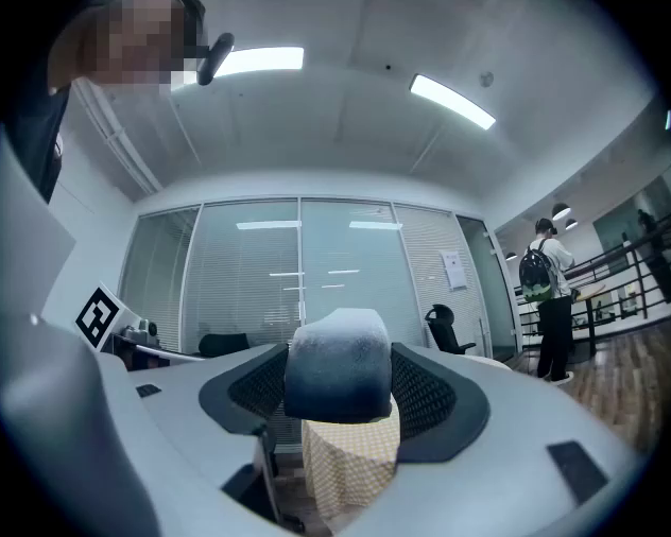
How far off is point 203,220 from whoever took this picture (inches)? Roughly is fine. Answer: About 53 in from the camera.
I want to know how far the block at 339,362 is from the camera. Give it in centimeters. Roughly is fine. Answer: I'd say 9 cm.
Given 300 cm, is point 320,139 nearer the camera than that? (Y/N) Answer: Y
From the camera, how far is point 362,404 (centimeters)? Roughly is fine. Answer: That's 7 cm.
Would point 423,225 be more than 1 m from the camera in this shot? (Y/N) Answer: Y
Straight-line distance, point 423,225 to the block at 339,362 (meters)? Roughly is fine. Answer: Just about 2.10 m.
